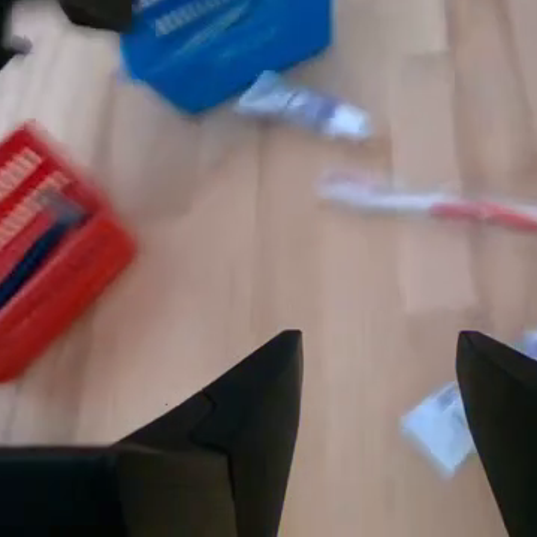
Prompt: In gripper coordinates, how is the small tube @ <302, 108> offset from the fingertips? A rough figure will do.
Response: 4cm left, then 5cm up, then 24cm forward

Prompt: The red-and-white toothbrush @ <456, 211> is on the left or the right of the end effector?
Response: right

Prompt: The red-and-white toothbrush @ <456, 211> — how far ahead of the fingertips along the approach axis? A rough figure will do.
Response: about 19cm

